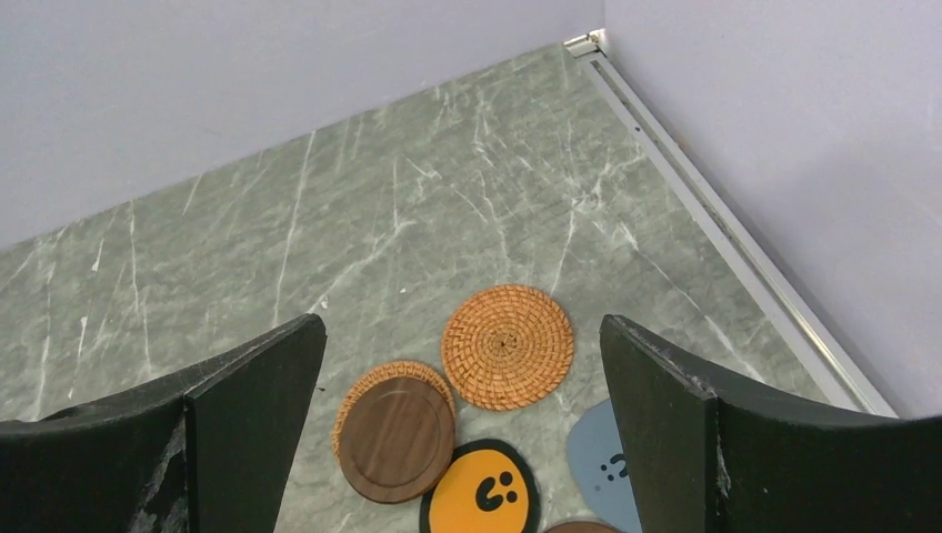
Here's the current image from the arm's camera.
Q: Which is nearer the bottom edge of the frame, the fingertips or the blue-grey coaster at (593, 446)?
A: The blue-grey coaster at (593, 446).
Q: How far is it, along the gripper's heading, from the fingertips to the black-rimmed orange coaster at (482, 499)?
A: 0.008 metres.
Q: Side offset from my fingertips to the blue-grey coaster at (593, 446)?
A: 0.086 metres to the right.
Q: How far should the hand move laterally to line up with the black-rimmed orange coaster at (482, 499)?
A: 0.008 metres to the right.
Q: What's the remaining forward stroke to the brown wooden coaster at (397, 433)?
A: 0.052 metres.
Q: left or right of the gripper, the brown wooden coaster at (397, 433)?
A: Left.
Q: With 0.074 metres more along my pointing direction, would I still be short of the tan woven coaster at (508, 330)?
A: Yes.
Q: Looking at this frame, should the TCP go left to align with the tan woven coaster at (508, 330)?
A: No.
